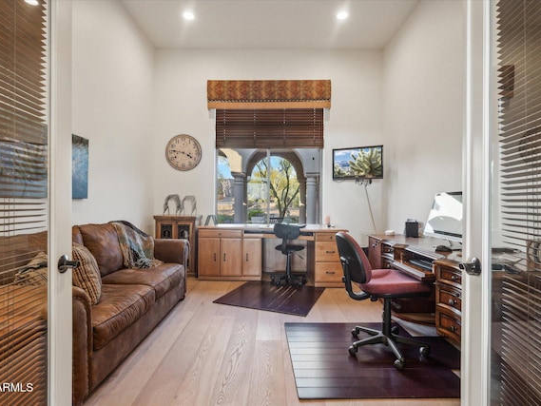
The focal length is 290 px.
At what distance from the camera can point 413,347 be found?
2.34m

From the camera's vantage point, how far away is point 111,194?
11.0ft

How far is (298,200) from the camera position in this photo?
4.92m

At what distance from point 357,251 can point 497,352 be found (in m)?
1.10

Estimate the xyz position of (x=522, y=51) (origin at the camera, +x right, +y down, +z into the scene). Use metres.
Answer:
(0.86, -0.52, 0.98)

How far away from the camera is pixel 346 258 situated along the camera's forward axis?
226 cm

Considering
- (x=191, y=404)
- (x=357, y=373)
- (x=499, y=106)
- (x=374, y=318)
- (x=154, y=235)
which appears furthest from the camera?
(x=154, y=235)

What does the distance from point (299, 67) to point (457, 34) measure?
7.78ft

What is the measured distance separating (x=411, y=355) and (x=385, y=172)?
2844 millimetres

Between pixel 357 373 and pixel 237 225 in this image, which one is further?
pixel 237 225

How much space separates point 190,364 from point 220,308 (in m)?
1.10

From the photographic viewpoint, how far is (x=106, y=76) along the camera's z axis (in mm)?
3212

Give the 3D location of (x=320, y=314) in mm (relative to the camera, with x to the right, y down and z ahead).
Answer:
(535, 1183, 3056)

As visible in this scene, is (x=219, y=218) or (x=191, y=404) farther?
(x=219, y=218)

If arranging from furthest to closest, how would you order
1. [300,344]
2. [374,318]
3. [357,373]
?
[374,318] > [300,344] > [357,373]

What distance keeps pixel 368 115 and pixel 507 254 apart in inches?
156

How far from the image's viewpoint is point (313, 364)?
2.07 metres

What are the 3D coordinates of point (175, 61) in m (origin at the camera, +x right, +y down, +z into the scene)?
(-1.53, -2.28, 4.60)

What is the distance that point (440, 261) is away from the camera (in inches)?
80.9

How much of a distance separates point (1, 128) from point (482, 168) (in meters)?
1.67

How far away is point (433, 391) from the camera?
1.79 metres

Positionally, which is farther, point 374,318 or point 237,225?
point 237,225

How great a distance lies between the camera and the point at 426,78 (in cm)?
326
